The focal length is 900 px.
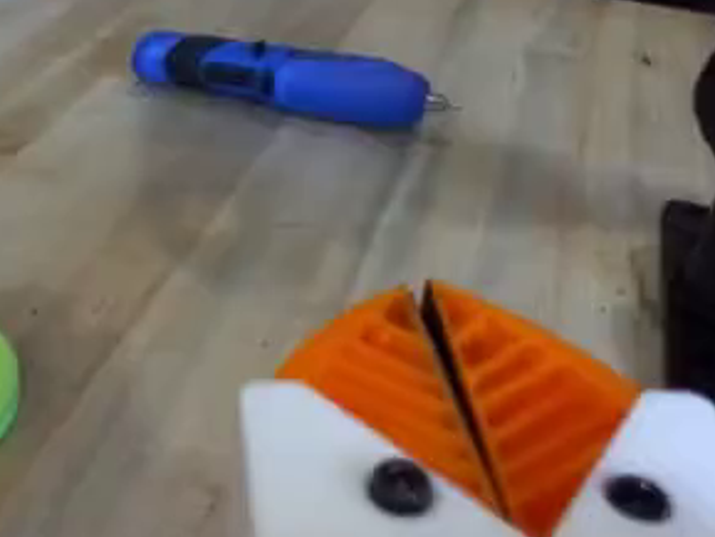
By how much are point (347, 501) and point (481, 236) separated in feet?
1.434

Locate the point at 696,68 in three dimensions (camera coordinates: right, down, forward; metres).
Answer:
(0.274, -0.165, 0.795)

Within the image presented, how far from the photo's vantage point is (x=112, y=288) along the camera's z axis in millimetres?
451

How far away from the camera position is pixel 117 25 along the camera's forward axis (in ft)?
2.370

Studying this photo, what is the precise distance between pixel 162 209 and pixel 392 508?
42.5 centimetres

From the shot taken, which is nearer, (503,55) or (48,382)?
(48,382)

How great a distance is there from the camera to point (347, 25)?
0.781m

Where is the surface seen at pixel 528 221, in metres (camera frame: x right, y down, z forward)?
(0.100, -0.028, 0.565)

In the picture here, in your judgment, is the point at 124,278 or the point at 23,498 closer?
the point at 23,498

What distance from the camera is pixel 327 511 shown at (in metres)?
0.112

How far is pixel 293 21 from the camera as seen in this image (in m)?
0.777

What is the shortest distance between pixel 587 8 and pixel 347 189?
43.5 cm

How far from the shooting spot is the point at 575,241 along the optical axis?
0.554 meters

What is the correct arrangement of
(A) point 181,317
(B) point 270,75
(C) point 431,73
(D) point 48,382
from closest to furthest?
(D) point 48,382
(A) point 181,317
(B) point 270,75
(C) point 431,73

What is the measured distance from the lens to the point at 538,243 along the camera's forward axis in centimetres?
54.6

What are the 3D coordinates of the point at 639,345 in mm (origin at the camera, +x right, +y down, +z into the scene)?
(139, 38, 483)

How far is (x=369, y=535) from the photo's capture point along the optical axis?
0.354ft

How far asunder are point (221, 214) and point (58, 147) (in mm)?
126

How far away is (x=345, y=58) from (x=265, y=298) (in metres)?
0.224

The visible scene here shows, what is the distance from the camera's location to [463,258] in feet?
1.715

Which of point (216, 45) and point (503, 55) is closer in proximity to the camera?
point (216, 45)

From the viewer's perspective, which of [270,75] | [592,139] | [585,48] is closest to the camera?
[270,75]

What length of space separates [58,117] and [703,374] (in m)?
0.413
